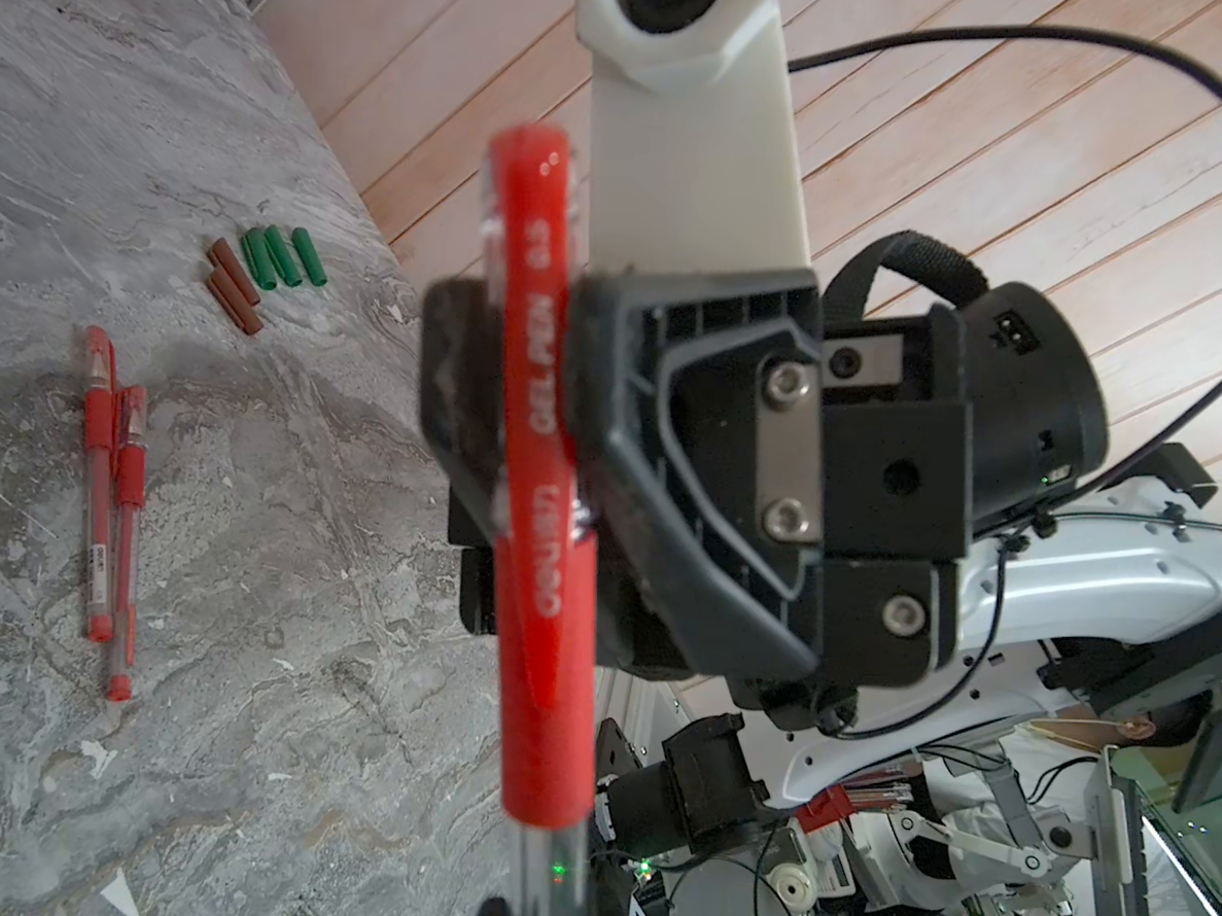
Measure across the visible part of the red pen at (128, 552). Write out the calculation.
Actual size ≈ 14.7 cm
Edge pixels: (123, 701), (134, 386)
Size in the image = √((134 - 123)² + (701 - 386)²) = 315 px
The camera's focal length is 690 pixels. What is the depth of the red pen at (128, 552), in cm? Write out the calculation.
Distance = focal length · actual size / size in the image = 690 · 14.7 / 315 = 32.2 cm
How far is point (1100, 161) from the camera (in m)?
0.622
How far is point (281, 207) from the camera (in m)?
0.546
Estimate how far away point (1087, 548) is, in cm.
31.6
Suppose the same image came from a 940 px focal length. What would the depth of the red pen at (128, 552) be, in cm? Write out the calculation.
Distance = focal length · actual size / size in the image = 940 · 14.7 / 315 = 43.9 cm
